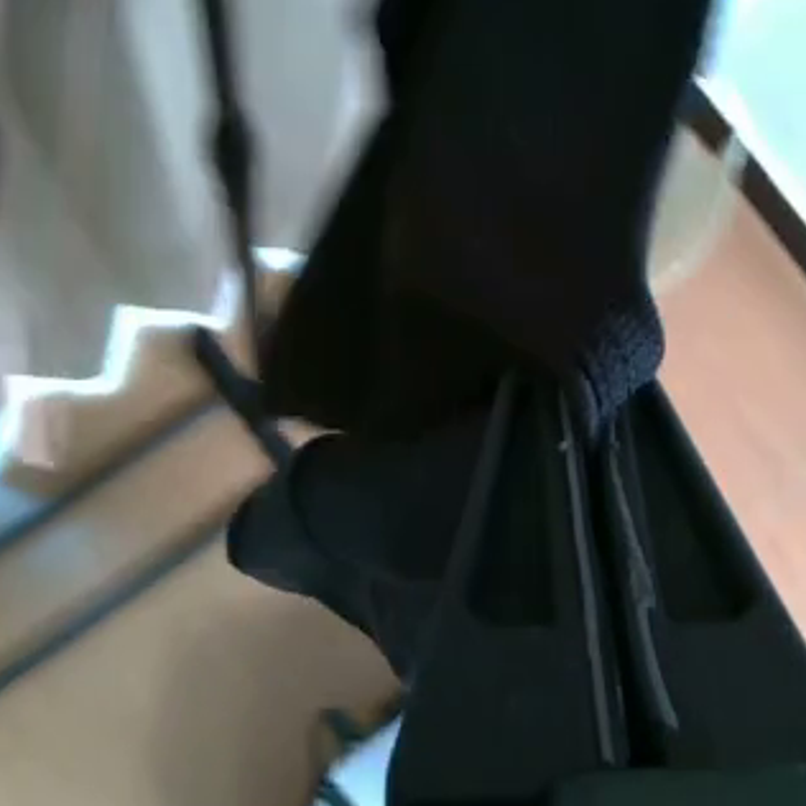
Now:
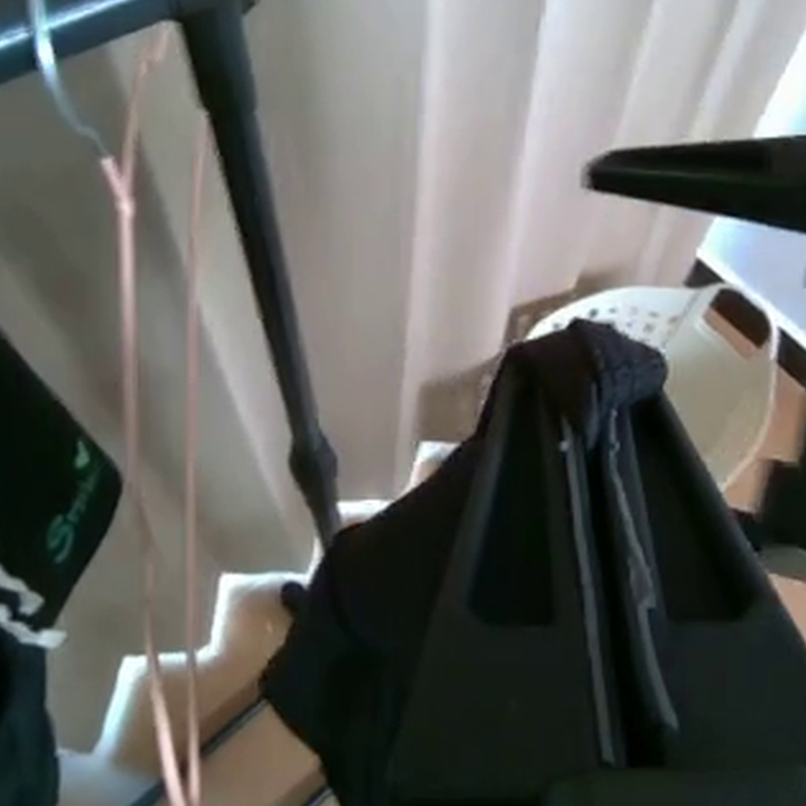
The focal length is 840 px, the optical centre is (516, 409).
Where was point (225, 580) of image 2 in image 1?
[125, 312]
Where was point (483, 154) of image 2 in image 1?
out of view
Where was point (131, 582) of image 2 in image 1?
[18, 290]
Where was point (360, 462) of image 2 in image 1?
[283, 203]
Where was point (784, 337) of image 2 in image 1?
[744, 149]
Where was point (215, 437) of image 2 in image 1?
[120, 130]
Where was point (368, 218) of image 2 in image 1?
out of view
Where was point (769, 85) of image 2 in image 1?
out of view
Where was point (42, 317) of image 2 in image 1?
out of view
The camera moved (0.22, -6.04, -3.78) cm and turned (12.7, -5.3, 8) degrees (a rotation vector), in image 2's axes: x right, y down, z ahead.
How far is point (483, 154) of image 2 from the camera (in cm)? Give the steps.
Same point in image 1: out of view, so can't triangulate
Estimated depth ≈ 88.2 cm
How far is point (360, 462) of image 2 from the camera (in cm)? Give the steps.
Same point in image 1: (283, 203)
Lens distortion: small
With the camera's turn undone = (283, 203) rotated by (-12.7, 5.3, -8) degrees = (357, 422)
Parallax in y = 422 - 462 = -40 px
Pixels from centre = 422 - 409 = 13 px
Depth = (focal length · move down - pixels from centre · move ahead) / parallax = (840 · (-6.04) - 13 · (-3.78)) / (-40) = (-5073.6 - (-49.14)) / (-40) = -5024.46 / (-40) = 125.6 cm
